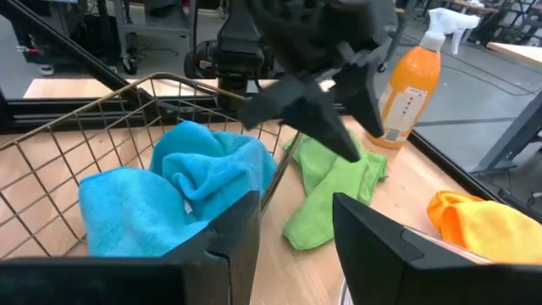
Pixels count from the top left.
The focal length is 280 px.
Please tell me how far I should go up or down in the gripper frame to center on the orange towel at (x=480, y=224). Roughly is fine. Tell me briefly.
That's 0.15 m down, gripper frame.
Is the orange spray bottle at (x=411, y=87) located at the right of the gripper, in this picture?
Yep.
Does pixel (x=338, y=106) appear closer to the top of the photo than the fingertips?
Yep.
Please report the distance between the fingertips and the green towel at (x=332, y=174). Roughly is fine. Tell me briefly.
It's 0.30 m.
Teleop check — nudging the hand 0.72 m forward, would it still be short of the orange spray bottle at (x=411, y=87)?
Nope.
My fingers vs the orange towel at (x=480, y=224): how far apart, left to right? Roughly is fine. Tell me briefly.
Maybe 0.25 m right.
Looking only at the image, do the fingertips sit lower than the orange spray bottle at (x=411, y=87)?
Yep.
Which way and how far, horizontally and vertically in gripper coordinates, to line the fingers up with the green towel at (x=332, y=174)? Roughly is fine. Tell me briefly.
Shift 0.08 m right and 0.11 m down.
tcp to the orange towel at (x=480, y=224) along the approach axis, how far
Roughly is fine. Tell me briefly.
Approx. 0.19 m.
